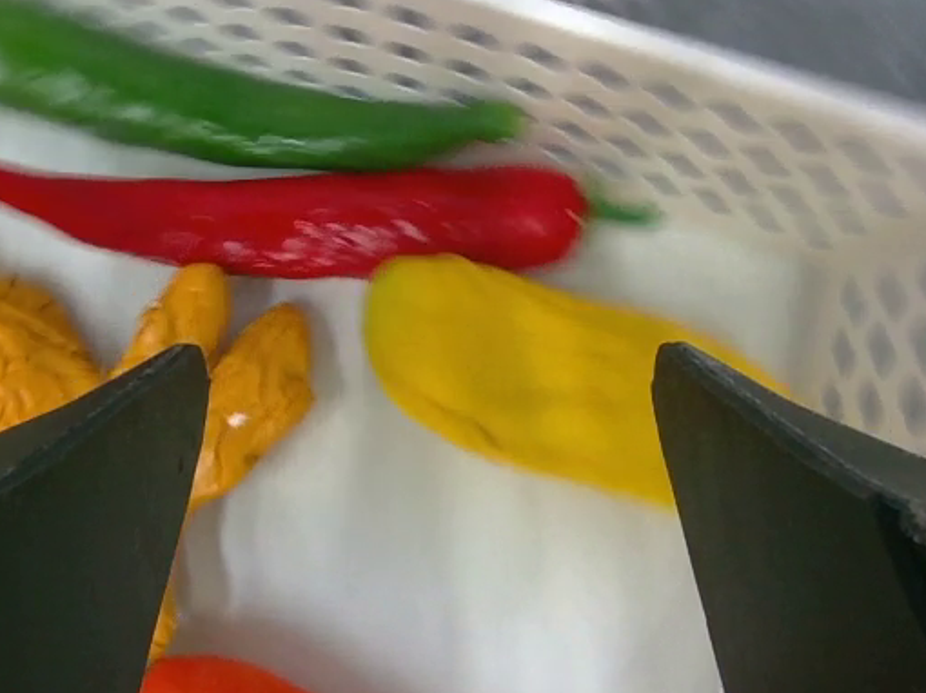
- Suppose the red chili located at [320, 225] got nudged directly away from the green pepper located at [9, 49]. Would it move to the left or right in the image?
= right
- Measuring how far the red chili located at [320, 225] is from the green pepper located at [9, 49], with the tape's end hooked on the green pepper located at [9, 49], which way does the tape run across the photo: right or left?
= right
